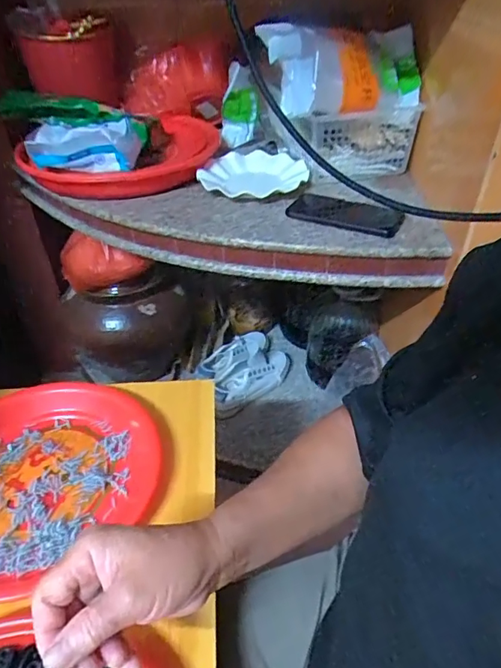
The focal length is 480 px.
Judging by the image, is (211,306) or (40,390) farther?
(211,306)

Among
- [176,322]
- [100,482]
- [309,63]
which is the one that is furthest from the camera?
[176,322]

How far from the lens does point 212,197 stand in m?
0.769

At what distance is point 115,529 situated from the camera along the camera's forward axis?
296mm

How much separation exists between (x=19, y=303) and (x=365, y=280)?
2.552 ft

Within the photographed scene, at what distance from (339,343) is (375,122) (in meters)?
0.463

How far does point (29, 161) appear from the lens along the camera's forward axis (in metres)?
0.724

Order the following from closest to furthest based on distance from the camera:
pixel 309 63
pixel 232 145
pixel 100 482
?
1. pixel 100 482
2. pixel 309 63
3. pixel 232 145

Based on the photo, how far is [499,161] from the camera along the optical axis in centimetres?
54.4

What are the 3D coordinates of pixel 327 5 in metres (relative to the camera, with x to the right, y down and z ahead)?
(0.112, -0.475, 0.687)

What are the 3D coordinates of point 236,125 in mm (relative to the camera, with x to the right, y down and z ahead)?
(-26, -408, 931)

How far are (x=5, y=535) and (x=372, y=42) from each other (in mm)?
833

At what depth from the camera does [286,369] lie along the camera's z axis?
118.0 cm

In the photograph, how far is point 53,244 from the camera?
95.7 centimetres

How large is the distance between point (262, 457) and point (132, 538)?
728mm

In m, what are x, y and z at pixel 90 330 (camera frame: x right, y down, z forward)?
(-0.346, -0.008, 1.028)

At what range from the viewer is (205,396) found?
0.552m

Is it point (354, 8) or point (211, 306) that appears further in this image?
point (211, 306)

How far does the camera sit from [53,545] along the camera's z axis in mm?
410

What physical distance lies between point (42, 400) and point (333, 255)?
0.416 m

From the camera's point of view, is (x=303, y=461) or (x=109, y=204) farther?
(x=109, y=204)

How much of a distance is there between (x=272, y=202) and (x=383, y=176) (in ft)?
0.728

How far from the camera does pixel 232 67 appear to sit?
874 millimetres
